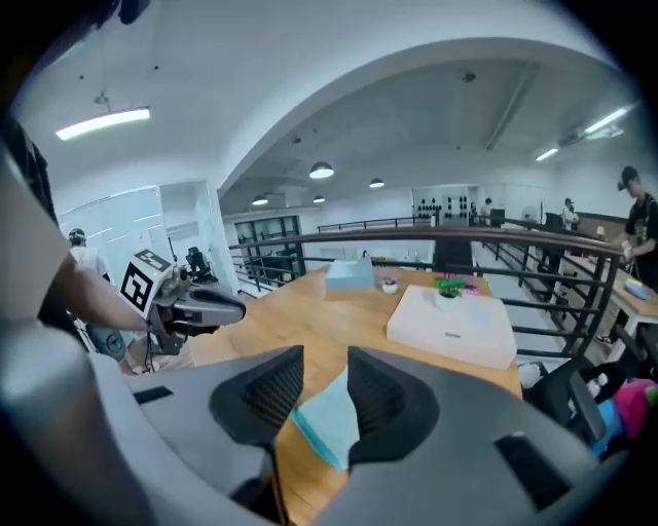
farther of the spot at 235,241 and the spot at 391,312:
spot at 235,241
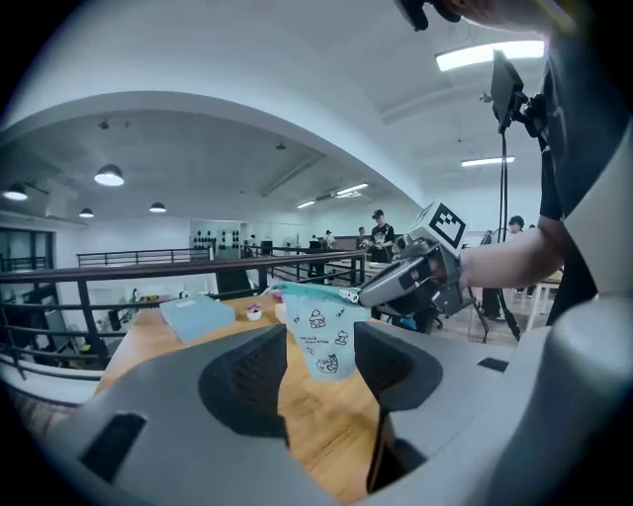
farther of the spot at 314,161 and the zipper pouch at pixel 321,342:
spot at 314,161
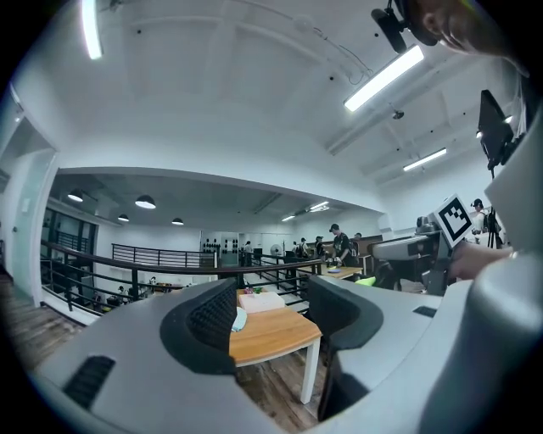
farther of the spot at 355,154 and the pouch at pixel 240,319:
spot at 355,154
